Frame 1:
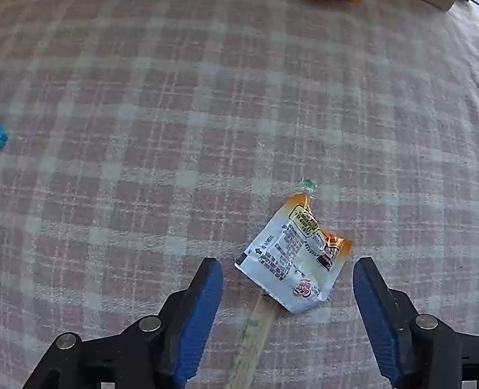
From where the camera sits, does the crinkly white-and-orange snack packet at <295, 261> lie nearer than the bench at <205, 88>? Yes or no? yes
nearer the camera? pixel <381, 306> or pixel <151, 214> pixel <381, 306>
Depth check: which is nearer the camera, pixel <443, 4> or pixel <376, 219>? pixel <376, 219>
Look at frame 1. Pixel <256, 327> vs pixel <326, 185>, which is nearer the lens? pixel <256, 327>
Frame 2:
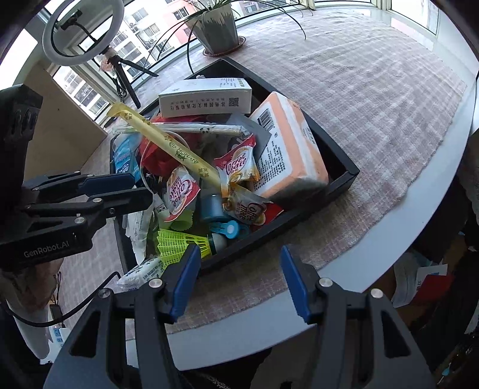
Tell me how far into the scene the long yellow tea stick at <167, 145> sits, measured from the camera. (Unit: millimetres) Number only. 207
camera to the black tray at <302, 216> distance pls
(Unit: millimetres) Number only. 205
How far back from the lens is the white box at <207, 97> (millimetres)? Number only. 217
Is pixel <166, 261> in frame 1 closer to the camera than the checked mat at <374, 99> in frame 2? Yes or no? yes
